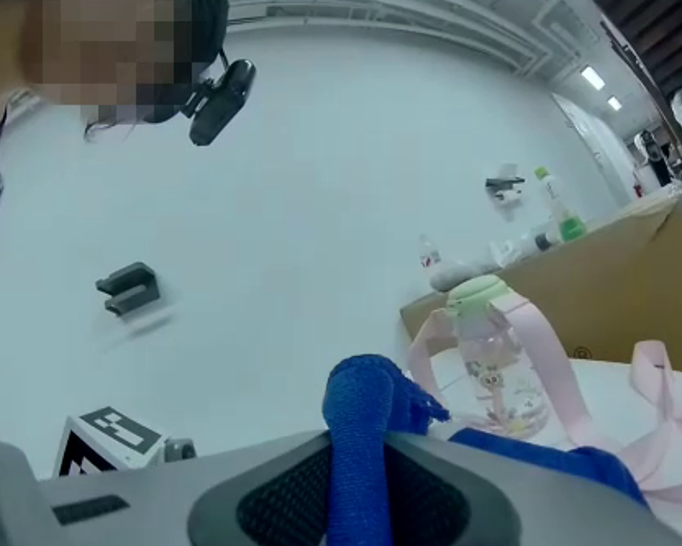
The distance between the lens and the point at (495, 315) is 21cm.
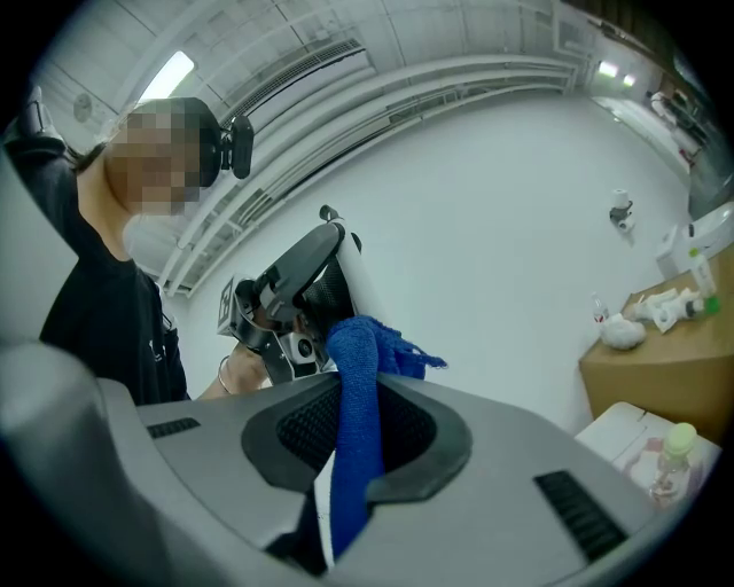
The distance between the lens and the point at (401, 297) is 81cm.
